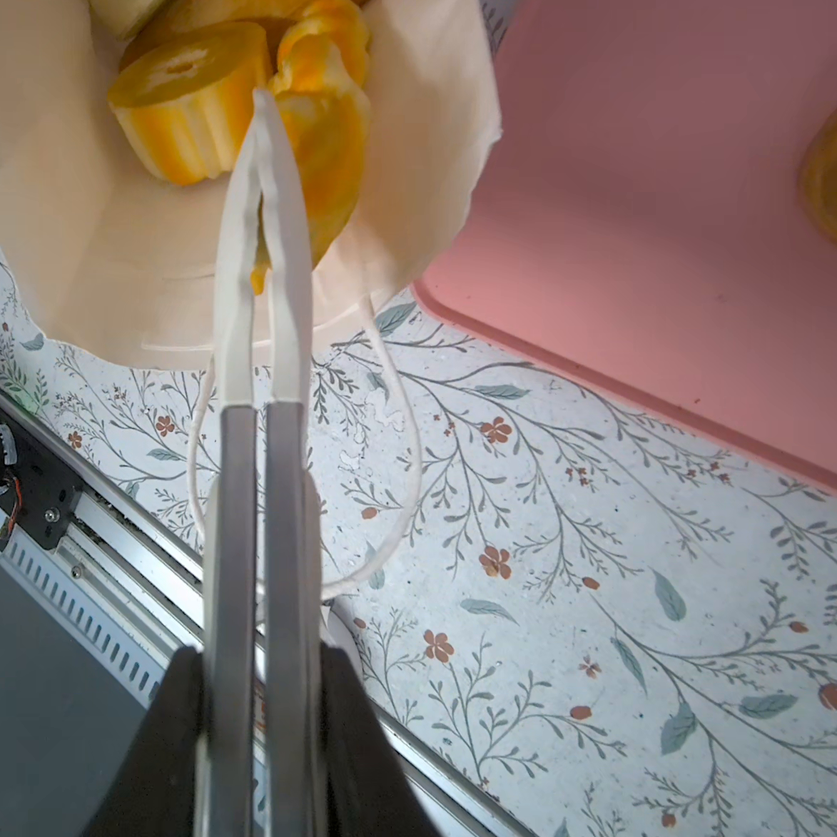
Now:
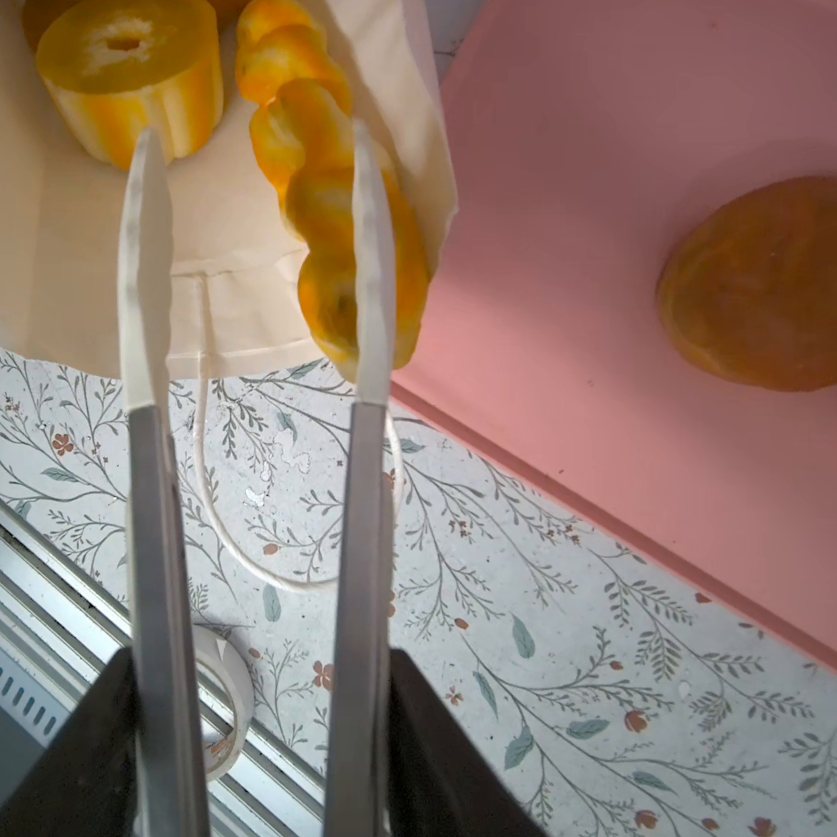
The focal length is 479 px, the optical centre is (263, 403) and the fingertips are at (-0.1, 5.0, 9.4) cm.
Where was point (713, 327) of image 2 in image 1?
out of view
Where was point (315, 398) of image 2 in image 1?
[406, 353]
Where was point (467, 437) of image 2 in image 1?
[581, 374]
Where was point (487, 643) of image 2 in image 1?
[625, 605]
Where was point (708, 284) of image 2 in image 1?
out of view
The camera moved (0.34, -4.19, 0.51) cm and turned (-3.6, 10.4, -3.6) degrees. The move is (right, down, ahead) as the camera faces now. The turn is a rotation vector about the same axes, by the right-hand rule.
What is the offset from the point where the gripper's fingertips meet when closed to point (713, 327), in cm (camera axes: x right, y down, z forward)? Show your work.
Same point in image 1: out of view, so can't triangulate
Depth ≈ 22.8 cm
Right of the camera ≈ 21.5 cm
Down from the camera ≈ -3.4 cm
Offset = (right, down, depth) - fingertips = (21.5, -3.4, 22.8) - (-0.1, 5.0, 9.4) = (21.6, -8.4, 13.4) cm
Would the fingertips close on that exact spot? no
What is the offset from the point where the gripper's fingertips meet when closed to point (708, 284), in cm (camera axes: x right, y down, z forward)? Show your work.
Same point in image 1: out of view, so can't triangulate
Depth ≈ 22.6 cm
Right of the camera ≈ 21.1 cm
Down from the camera ≈ -5.3 cm
Offset = (right, down, depth) - fingertips = (21.1, -5.3, 22.6) - (-0.1, 5.0, 9.4) = (21.2, -10.3, 13.2) cm
Would the fingertips close on that exact spot? no
